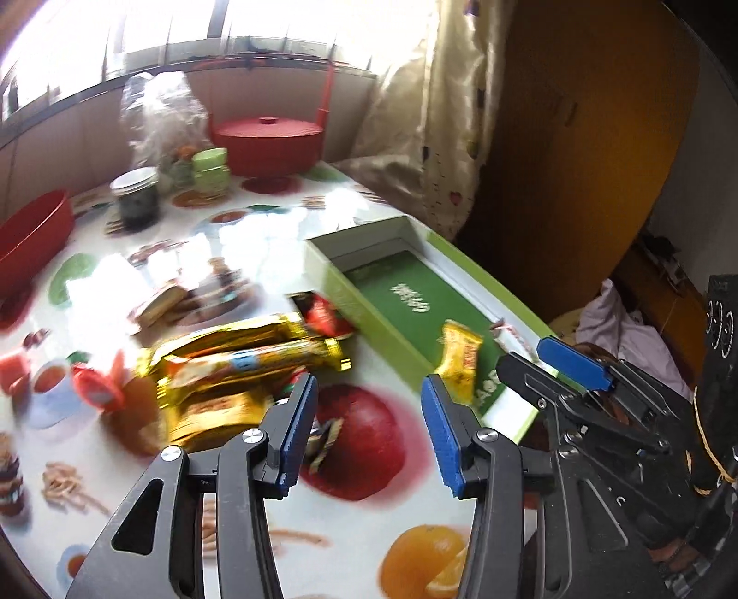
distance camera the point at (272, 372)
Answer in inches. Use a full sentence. The depth of the point at (272, 372) is 7.0 in.
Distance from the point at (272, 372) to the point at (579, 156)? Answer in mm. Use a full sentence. The straight-line distance between the point at (579, 156) and the point at (272, 372) is 977 mm.
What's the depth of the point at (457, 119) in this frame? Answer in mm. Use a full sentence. Seen from the camera, the point at (457, 119) lies at a depth of 582 mm.
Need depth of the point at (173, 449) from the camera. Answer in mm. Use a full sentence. Along the camera's viewing axis, the point at (173, 449) is 64 mm out.
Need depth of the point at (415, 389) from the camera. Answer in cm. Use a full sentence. The distance from the camera to the point at (415, 389) is 20.8 cm.
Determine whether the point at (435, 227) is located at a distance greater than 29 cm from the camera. Yes.
